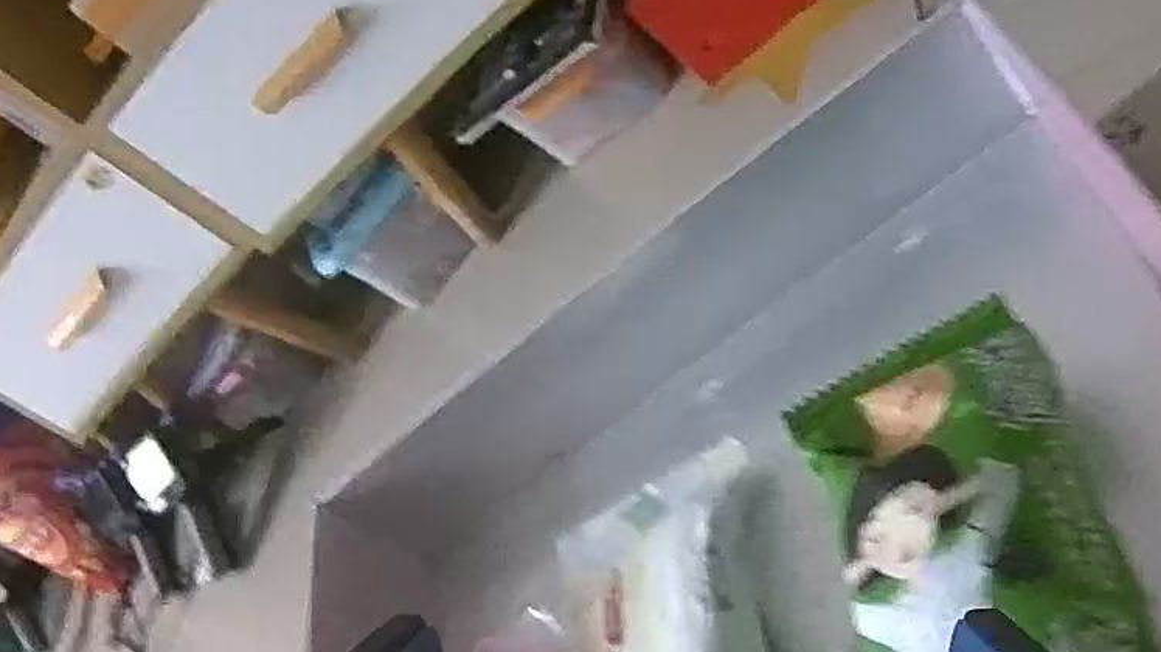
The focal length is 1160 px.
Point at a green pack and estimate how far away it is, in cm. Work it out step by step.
Location: (947, 460)
Edge pixels: (856, 624), (1113, 532)
Apparent size = sqrt((1113 - 856)^2 + (624 - 532)^2) = 273 px
Physical size: about 5.0 cm
Depth = focal length * physical size / apparent size = 1160 * 5.0 / 273 = 21.2 cm
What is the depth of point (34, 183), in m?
1.017
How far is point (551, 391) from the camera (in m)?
0.337
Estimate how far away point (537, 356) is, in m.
0.330
